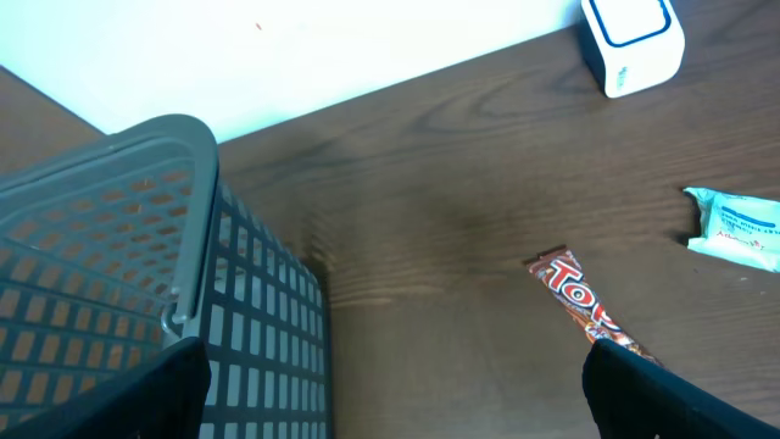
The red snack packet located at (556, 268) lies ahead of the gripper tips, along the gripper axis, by 11.1 in.
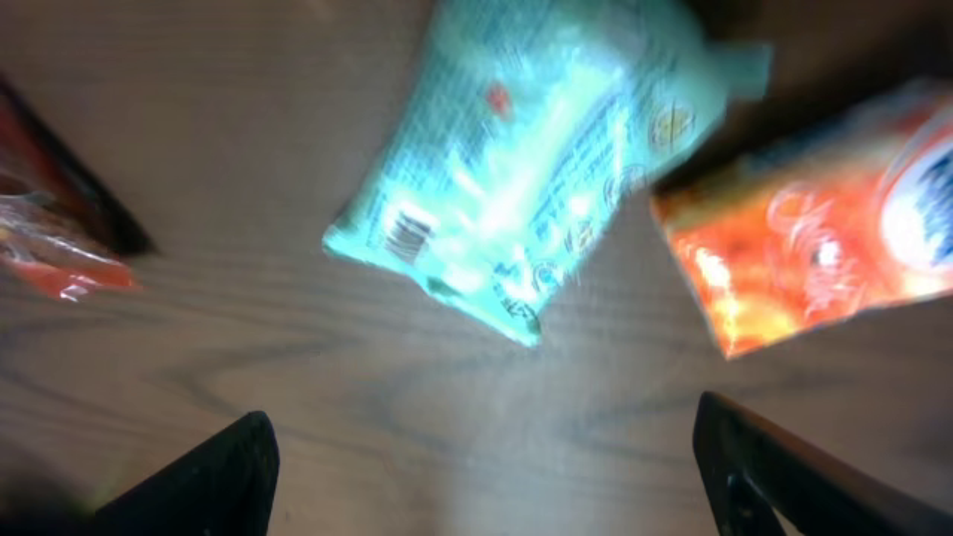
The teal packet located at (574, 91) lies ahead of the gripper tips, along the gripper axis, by 1.8 in.
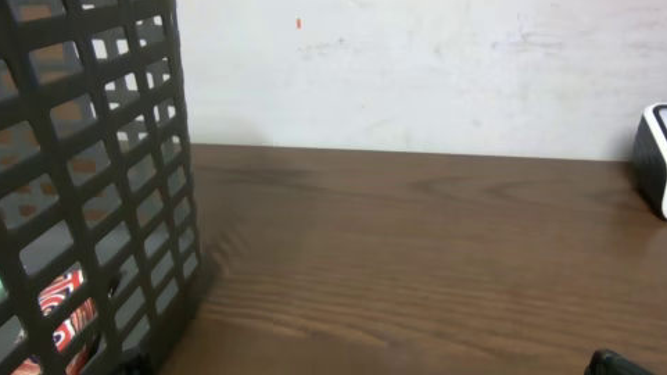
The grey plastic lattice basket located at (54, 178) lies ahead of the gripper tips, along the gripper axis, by 4.0 in.
